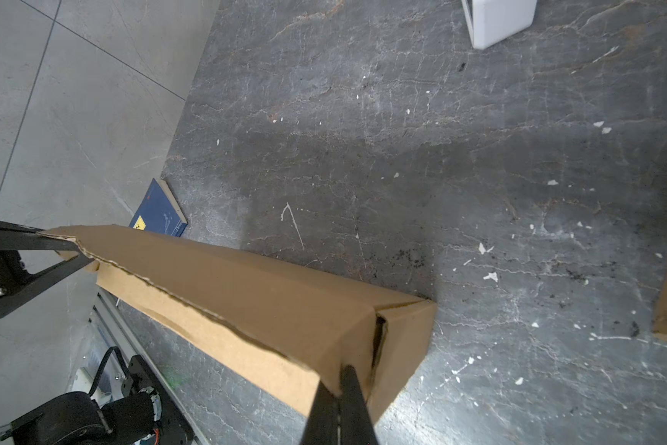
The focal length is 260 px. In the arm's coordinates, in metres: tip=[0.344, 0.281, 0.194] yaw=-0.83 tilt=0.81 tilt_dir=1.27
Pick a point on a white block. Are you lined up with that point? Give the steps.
White block: pixel (495, 18)
Spot straight below the gripper: (361, 361)
Offset right in the picture ~ 0.086 m
Offset up in the picture ~ 0.240 m
Picture right, in the arm's axes = (cos(yaw), sin(yaw)) = (cos(-0.83), sin(-0.83)) = (0.675, -0.738)
Picture up, in the arm's axes = (-sin(yaw), cos(yaw)) = (0.738, 0.675)
Move = offset right * picture right + offset up * picture up = 0.086 * (0.675, -0.738) + 0.240 * (0.738, 0.675) = (0.235, 0.099) m
New position = tip + move = (0.344, 0.281) + (0.235, 0.099) = (0.579, 0.380) m
Distance to move = sqrt(0.235**2 + 0.099**2) = 0.255 m
Lined up (within 0.02 m)? 0.255 >= 0.02, so no
